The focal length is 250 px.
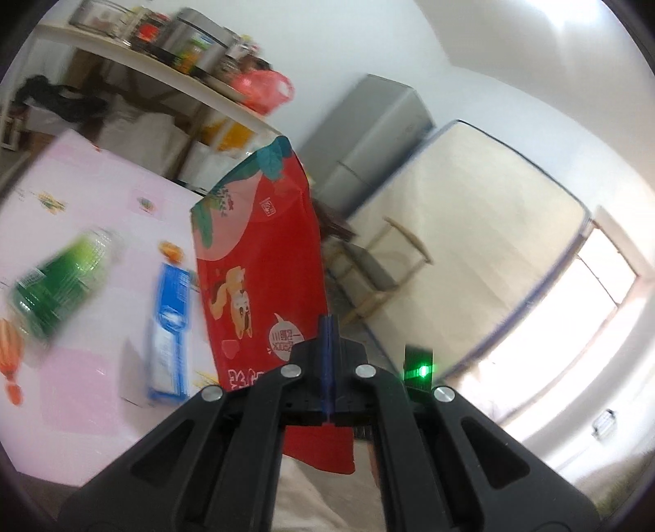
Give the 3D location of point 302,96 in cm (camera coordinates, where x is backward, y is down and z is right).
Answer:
(-186.1, -144.4, -22.7)

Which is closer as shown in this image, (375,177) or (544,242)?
(544,242)

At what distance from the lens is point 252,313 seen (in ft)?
0.467

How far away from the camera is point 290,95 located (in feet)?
2.895

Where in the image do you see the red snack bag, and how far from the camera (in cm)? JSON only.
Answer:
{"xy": [262, 262], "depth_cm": 13.9}

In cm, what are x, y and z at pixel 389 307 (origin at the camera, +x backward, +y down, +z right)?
(-171.9, 32.8, 42.6)

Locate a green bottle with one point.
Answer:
(57,282)

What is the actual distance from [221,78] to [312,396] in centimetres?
102.3

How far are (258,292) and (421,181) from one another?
78.28 inches

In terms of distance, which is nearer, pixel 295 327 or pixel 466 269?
pixel 295 327

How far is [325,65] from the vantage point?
1716mm

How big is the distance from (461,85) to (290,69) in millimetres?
1974

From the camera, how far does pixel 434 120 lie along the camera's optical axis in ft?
6.832

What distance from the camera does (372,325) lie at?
1752 mm

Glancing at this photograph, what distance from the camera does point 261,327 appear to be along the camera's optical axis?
139 millimetres

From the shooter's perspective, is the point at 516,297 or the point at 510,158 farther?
the point at 510,158

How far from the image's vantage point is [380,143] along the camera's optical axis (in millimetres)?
1825

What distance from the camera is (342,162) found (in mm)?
1830

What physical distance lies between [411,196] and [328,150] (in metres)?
0.781
